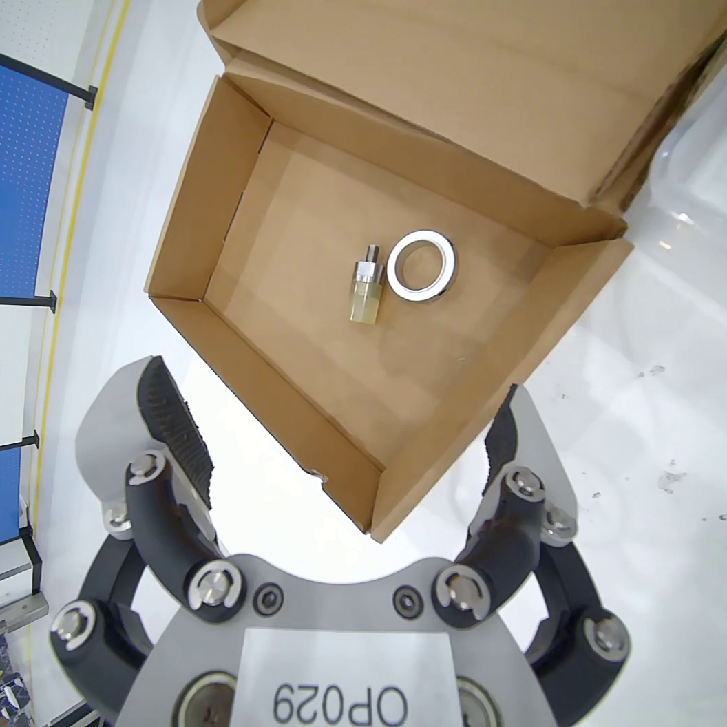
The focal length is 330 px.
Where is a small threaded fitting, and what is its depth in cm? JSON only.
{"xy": [365, 288], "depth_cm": 25.5}
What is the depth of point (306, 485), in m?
0.328
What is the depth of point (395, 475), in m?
0.239
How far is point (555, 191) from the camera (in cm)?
14.2
